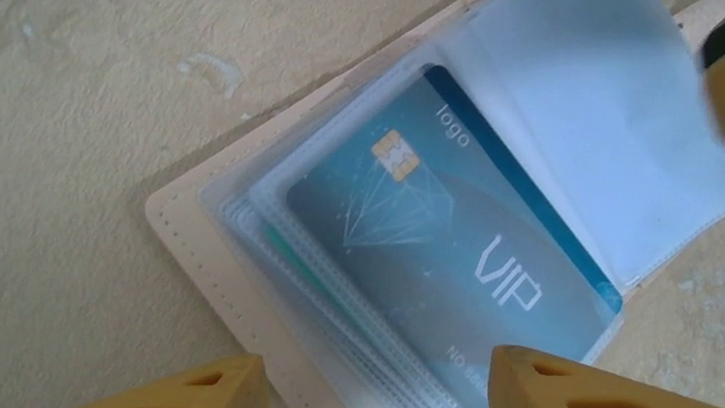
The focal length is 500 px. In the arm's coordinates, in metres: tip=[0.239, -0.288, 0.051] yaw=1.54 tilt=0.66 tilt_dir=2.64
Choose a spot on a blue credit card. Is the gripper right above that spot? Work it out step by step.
Blue credit card: at (424, 209)
Going straight down, the gripper lands at: (333, 342)
Offset right in the image ~ 0.021 m
Offset up in the image ~ 0.033 m
Image right, in the arm's axes = (cos(yaw), sin(yaw)) = (cos(1.54), sin(1.54)) = (0.031, 1.000)
Image up, in the arm's axes = (-sin(yaw), cos(yaw)) = (-1.000, 0.031)
Move = offset right * image right + offset up * image up = 0.021 * (0.031, 1.000) + 0.033 * (-1.000, 0.031) = (-0.032, 0.022) m
Target = tip + move = (0.239, -0.288) + (-0.032, 0.022) = (0.207, -0.266) m
Distance to move = sqrt((-0.032)**2 + 0.022**2) = 0.039 m
Lined up (within 0.02 m)? 0.039 >= 0.02, so no
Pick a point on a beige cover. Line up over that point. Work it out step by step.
Beige cover: at (227, 280)
Going straight down, the gripper lands at: (333, 342)
Offset right in the image ~ -0.025 m
Offset up in the image ~ 0.015 m
Image right, in the arm's axes = (cos(yaw), sin(yaw)) = (cos(1.54), sin(1.54)) = (0.031, 1.000)
Image up, in the arm's axes = (-sin(yaw), cos(yaw)) = (-1.000, 0.031)
Move = offset right * image right + offset up * image up = -0.025 * (0.031, 1.000) + 0.015 * (-1.000, 0.031) = (-0.016, -0.025) m
Target = tip + move = (0.239, -0.288) + (-0.016, -0.025) = (0.223, -0.313) m
Distance to move = sqrt((-0.016)**2 + (-0.025)**2) = 0.030 m
Lined up before the move (within 0.02 m)? 0.030 >= 0.02, so no
